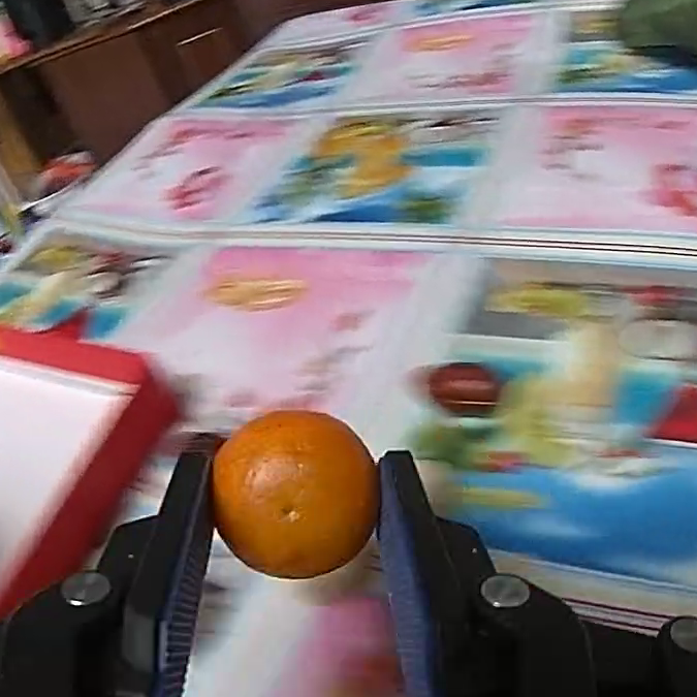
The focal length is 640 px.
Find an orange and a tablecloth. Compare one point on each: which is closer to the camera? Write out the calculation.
Orange: pixel (295, 493), depth ≈ 10.6 cm
Tablecloth: pixel (659, 168), depth ≈ 25.0 cm
Comparison: 10.6 < 25.0
Answer: orange
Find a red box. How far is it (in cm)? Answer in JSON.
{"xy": [83, 516], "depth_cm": 19.1}
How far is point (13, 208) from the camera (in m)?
1.97
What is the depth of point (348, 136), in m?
0.37
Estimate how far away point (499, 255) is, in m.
0.24
